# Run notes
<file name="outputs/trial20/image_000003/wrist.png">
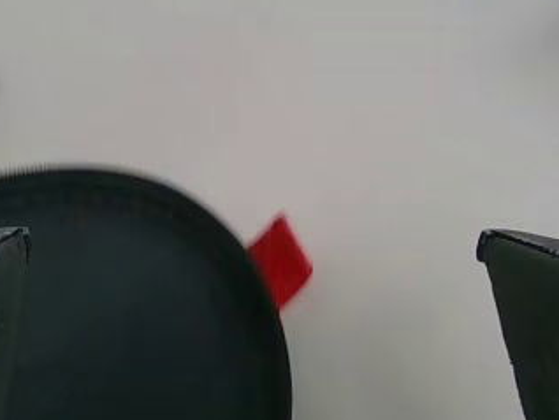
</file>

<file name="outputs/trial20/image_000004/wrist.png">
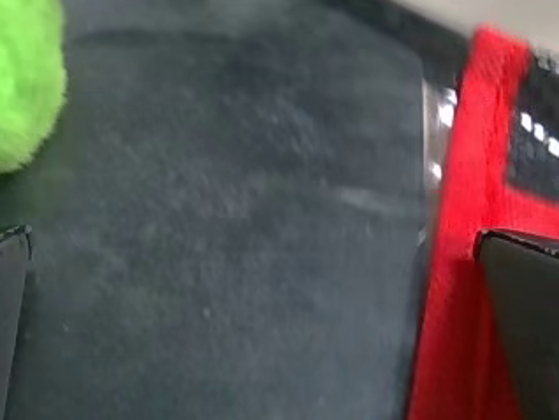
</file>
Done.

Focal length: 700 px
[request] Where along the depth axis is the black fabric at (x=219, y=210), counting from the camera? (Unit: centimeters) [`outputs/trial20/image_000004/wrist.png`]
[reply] 11.9 centimeters or so.
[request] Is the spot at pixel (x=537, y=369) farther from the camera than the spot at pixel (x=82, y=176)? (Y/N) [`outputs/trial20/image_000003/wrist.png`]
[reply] N.
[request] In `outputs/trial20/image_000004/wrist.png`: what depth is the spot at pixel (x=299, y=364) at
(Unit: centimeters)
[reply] 10.3 centimeters.
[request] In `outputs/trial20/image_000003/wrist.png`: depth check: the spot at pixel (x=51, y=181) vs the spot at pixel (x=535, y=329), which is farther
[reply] It's the spot at pixel (x=51, y=181).
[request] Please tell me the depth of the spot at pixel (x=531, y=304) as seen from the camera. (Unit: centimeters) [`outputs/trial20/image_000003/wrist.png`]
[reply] Its depth is about 9.5 centimeters.
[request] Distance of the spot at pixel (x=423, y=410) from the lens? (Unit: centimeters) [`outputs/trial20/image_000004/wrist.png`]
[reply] 9.9 centimeters or so.
